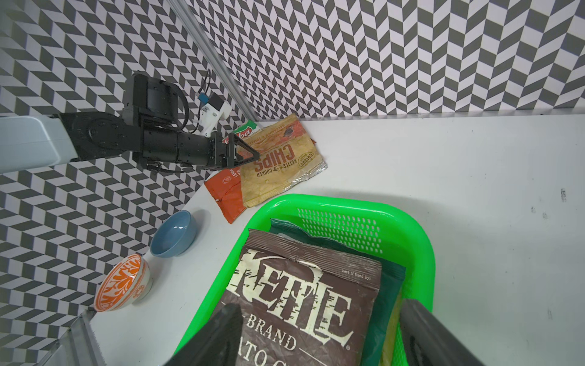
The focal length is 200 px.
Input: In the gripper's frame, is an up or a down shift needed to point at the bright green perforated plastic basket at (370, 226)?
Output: down
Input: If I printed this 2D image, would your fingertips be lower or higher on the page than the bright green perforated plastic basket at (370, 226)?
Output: lower
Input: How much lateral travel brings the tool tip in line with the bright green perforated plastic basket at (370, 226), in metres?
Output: 0.085 m right
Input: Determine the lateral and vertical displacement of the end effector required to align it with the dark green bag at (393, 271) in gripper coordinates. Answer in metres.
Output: 0.102 m right, 0.104 m down
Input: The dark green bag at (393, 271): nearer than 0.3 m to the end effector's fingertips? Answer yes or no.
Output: yes
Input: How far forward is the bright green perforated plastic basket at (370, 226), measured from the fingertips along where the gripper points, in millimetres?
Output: 166 mm
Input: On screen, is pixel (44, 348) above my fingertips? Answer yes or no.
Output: no
